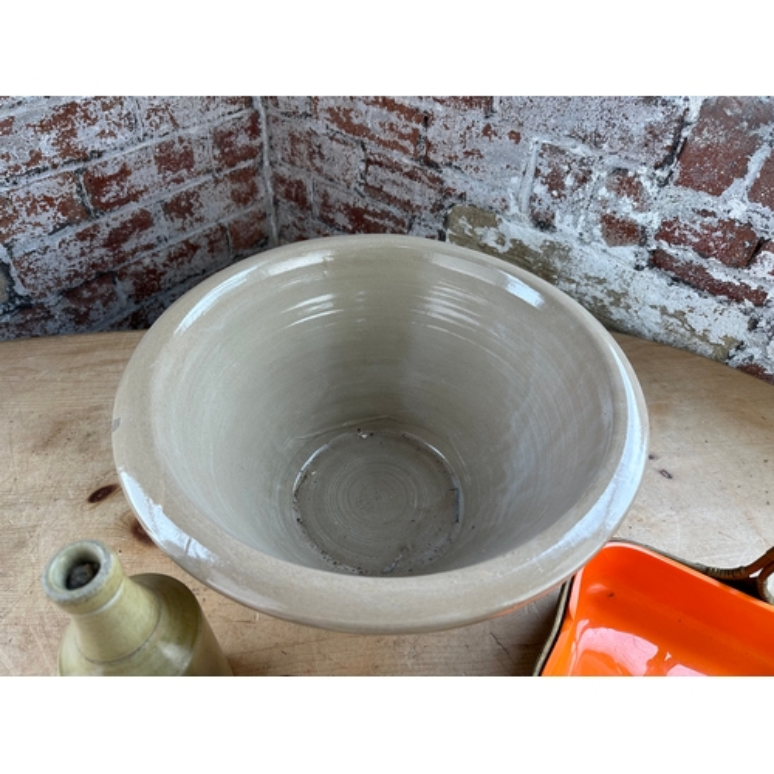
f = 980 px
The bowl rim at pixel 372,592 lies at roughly 616 millimeters from the camera.
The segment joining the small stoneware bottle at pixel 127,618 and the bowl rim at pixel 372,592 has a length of 157 millimeters.
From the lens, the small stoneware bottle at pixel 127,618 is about 620 millimeters away.
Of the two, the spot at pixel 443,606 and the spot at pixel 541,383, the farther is the spot at pixel 541,383.
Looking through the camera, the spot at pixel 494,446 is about 883 millimeters away.
